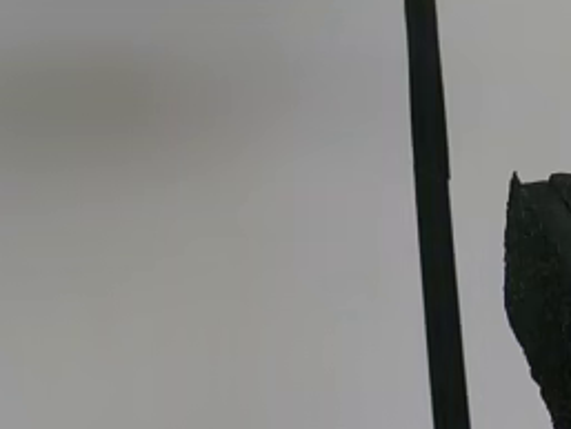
Depth reading at pixel 434,203? Give it in centimetres.
46.8 cm
Pixel 329,343 — depth? Give it in centimetres.
43.8 cm
Can you estimate how far pixel 434,203 is from pixel 72,336? Give it in centimetres.
19.8 cm
